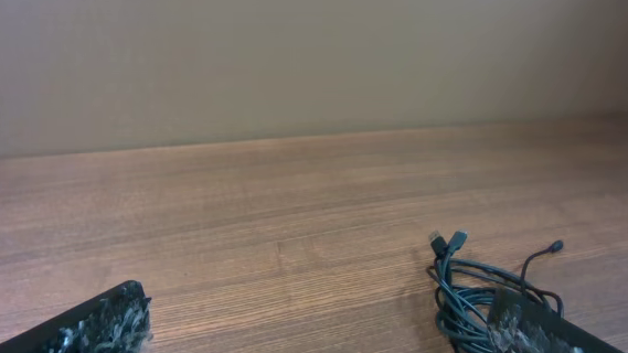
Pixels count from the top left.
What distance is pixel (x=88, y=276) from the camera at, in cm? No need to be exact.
34 centimeters
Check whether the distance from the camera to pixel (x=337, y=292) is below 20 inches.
Yes
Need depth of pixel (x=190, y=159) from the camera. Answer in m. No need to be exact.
0.55 meters
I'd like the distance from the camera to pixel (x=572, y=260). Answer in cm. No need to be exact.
37 centimeters
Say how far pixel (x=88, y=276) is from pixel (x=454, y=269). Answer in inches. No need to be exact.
14 inches
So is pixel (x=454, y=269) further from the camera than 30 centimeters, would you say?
Yes
